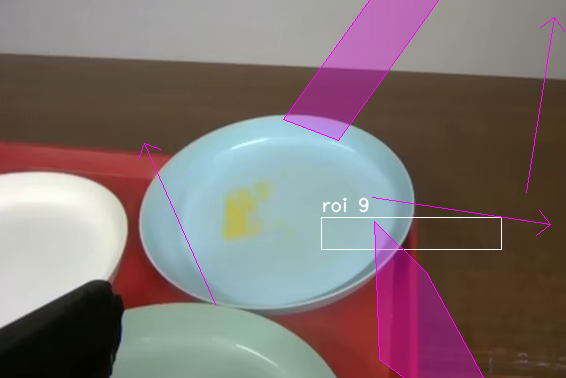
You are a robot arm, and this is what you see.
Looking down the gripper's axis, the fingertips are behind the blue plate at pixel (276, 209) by 9.1 inches.
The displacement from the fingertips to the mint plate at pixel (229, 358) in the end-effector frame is 2.6 inches to the left, 5.8 inches down and 4.4 inches forward.
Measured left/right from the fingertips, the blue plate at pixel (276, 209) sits 2.3 inches to the left.
